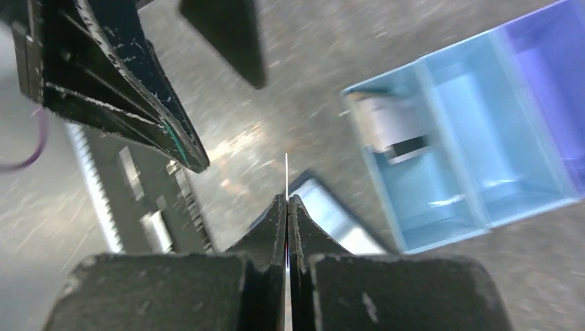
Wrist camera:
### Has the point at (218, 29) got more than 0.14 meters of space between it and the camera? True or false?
true

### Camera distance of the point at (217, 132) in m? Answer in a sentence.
Along the camera's viewing axis, the point at (217, 132) is 0.381 meters out.

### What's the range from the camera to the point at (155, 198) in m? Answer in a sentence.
From the viewpoint of this photo, the point at (155, 198) is 0.390 meters away.

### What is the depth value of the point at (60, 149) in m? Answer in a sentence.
The camera is separated from the point at (60, 149) by 0.410 meters.

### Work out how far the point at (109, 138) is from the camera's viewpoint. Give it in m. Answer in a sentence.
The depth at the point at (109, 138) is 0.399 meters.

